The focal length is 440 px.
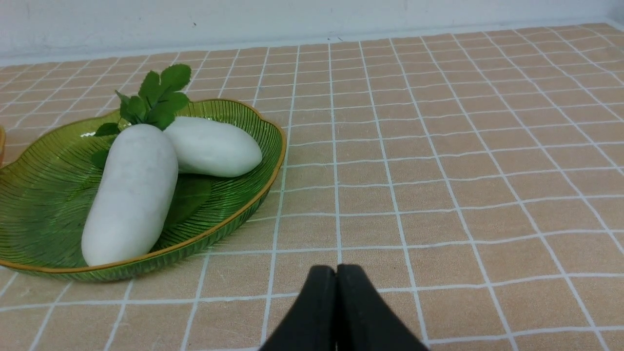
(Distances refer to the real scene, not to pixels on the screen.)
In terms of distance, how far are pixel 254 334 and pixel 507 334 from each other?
152mm

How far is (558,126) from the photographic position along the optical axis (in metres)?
0.453

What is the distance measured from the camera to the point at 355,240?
0.338 metres

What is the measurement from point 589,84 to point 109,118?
0.540 metres

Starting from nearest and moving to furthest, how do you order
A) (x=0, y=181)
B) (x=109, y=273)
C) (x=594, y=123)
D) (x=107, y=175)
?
(x=109, y=273) → (x=107, y=175) → (x=0, y=181) → (x=594, y=123)

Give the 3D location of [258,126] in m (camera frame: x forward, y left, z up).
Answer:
(0.428, 0.061, 0.055)

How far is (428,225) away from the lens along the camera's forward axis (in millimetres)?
345

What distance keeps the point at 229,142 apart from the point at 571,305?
0.917 feet

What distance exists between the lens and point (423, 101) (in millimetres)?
526

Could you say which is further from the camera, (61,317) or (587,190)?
(587,190)

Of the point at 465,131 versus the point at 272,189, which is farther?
the point at 465,131

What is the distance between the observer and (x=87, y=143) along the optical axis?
439 millimetres

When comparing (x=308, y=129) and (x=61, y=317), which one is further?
(x=308, y=129)

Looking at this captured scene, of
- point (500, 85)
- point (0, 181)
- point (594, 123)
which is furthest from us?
point (500, 85)

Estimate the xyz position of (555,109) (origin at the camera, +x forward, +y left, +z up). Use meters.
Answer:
(0.484, -0.254, 0.081)

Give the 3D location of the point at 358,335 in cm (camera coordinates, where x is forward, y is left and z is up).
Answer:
(8.2, -0.7, -2.8)

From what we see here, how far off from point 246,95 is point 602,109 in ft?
1.359

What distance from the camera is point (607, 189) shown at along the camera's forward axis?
363 mm

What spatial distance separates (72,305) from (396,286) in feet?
0.728

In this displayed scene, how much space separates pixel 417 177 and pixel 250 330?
0.204 meters

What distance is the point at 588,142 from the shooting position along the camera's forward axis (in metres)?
0.425

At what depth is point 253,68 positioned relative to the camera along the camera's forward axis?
66.2 cm

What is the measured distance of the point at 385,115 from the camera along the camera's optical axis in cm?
50.4
